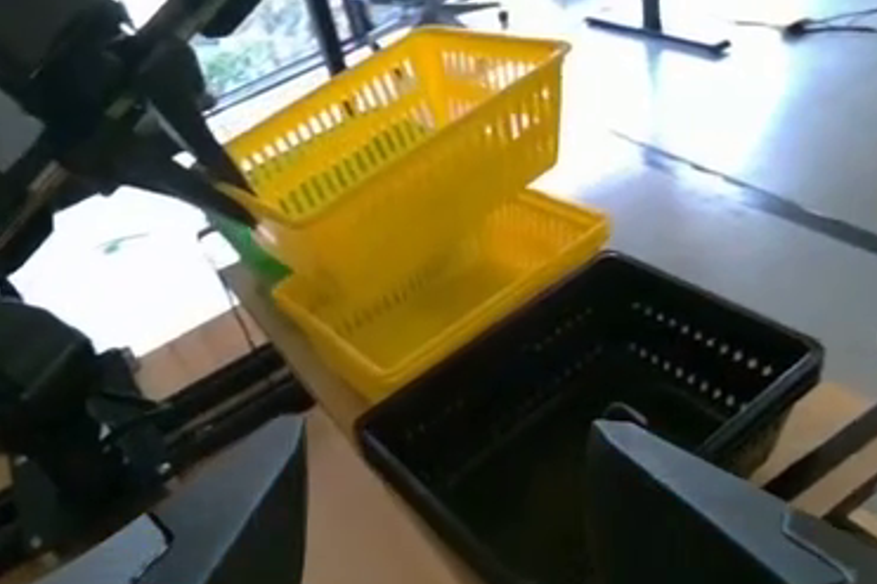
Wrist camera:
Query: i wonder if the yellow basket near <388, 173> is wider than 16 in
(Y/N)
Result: N.
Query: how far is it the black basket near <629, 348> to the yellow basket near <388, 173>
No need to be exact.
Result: 6 in.
